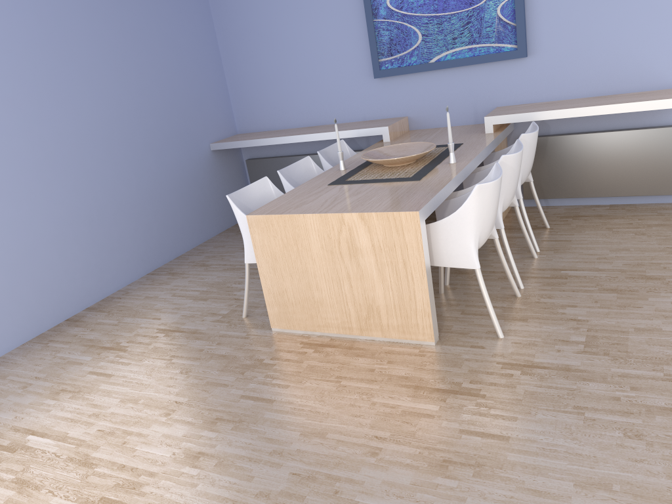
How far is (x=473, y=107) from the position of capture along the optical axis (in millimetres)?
4753

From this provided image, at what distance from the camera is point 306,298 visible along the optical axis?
3230 millimetres

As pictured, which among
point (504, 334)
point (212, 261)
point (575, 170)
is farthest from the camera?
point (212, 261)

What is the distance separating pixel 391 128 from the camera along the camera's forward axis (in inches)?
185

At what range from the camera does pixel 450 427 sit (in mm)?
2341

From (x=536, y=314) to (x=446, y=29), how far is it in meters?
2.53

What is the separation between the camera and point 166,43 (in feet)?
16.4

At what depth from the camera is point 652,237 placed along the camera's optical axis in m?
3.81

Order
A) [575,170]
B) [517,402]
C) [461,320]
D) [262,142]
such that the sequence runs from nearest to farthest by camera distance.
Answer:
1. [517,402]
2. [461,320]
3. [575,170]
4. [262,142]

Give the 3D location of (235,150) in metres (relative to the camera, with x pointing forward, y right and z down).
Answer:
(5.85, -1.01, -1.02)

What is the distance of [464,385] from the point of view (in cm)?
260

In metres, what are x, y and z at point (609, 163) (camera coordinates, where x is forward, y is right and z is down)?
(4.38, 2.06, -0.67)

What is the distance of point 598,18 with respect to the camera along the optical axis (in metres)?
4.14

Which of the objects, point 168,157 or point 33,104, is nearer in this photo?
point 33,104

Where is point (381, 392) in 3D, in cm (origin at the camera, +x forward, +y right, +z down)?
(266, 21, 64)

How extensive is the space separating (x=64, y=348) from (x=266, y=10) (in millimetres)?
3373

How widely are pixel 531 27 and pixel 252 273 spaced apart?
2.79m

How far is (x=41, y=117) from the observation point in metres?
3.97

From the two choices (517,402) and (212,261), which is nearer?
(517,402)

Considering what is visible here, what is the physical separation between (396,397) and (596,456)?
0.85 metres

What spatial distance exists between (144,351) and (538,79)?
3.45 meters

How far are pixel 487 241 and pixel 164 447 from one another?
8.83ft

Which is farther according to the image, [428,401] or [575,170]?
[575,170]
